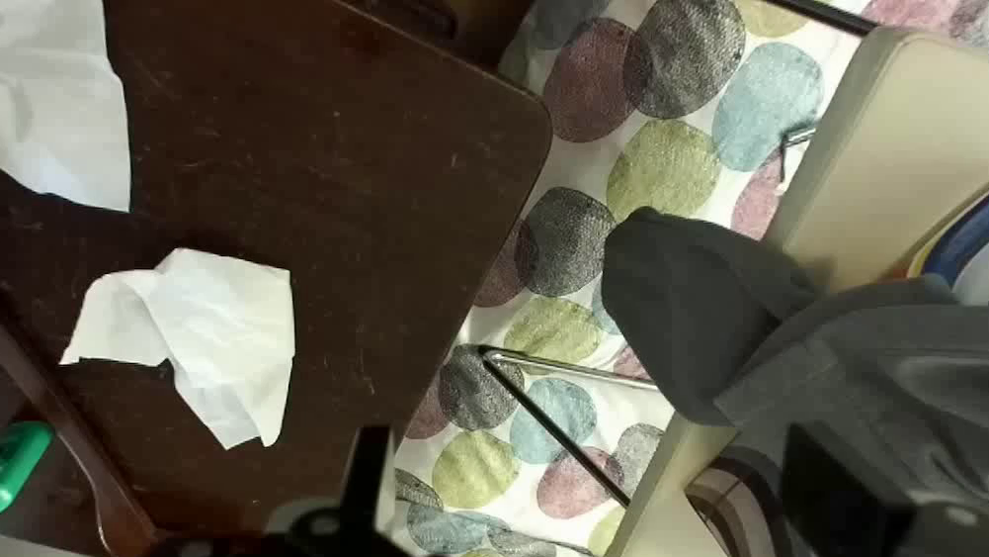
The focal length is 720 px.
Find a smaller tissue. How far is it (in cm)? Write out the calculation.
Position in the image: (234, 335)
Edges: (78, 318), (291, 368)
Size in pixels = sqrt((291 - 78)^2 + (368 - 318)^2) = 219 px
Real size: about 14.1 cm
Distance = focal length * real size / size in pixels = 720 * 14.1 / 219 = 46.4 cm
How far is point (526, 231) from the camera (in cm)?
90.0
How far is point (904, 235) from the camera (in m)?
0.448
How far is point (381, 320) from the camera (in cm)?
52.6
